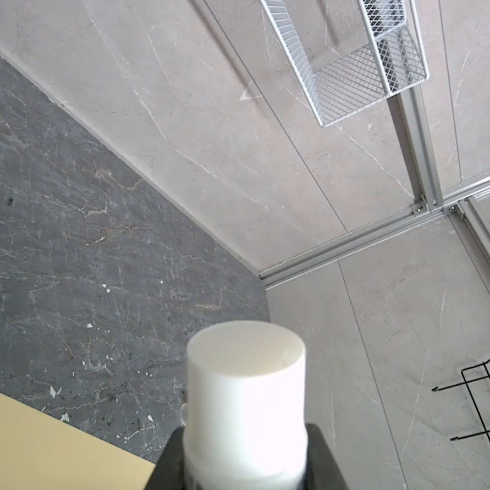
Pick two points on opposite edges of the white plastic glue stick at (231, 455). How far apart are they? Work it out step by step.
Physical span ≈ 2.3 cm
Edge pixels: (184, 455), (306, 455)
Apparent span = 306 - 184 = 122 px
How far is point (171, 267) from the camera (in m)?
0.573
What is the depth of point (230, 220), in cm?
76.5
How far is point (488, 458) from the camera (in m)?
0.599
